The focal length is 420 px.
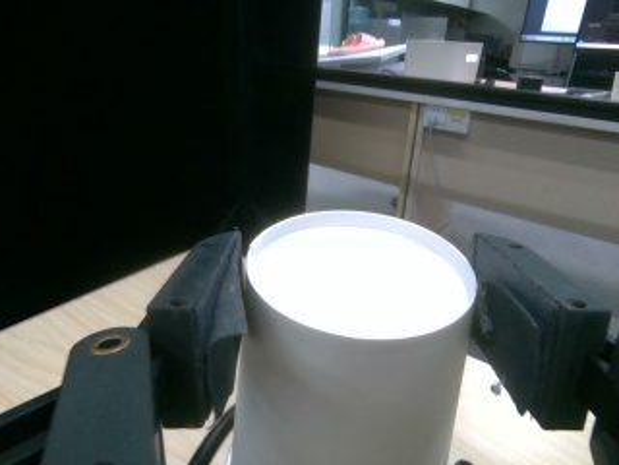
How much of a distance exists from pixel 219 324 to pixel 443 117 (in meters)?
1.397

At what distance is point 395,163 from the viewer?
1.508 metres

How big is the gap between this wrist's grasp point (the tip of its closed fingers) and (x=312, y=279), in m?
0.024

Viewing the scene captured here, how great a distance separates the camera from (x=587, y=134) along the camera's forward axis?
1100 millimetres

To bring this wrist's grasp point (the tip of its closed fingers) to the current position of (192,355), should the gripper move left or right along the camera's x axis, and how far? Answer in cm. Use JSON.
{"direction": "left", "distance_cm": 3.0}

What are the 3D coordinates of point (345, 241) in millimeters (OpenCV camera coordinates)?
(10, 2, 115)

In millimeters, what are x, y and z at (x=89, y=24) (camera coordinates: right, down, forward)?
(-442, -420, 850)

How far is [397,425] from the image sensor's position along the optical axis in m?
0.082

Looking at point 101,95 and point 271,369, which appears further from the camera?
point 101,95

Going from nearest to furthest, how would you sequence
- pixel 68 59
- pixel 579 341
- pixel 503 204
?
pixel 579 341 → pixel 68 59 → pixel 503 204

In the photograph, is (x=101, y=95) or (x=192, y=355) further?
(x=101, y=95)

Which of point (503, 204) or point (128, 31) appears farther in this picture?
point (503, 204)

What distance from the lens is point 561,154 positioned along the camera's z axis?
3.792 ft

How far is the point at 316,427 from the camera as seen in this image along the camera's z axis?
0.082 meters

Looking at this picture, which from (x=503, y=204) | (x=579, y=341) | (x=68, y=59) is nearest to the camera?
(x=579, y=341)

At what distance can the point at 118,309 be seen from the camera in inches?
16.03

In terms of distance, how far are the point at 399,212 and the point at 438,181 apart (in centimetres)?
19.0

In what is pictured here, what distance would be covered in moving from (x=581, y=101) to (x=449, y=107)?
1.690ft

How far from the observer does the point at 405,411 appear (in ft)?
0.267

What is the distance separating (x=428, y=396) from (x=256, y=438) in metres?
0.039

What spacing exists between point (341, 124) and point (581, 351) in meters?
1.576

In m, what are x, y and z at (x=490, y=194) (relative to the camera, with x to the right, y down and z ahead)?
(0.578, -0.120, 1.330)

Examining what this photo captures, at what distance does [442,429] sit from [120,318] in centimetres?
37.0

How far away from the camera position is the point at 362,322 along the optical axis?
0.259ft

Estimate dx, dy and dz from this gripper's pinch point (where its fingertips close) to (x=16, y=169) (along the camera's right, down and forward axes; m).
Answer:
(-0.567, -0.126, 0.690)

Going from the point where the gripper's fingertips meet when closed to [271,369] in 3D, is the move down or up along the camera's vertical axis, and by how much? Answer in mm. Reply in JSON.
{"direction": "down", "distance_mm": 21}

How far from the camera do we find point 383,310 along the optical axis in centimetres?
8.3
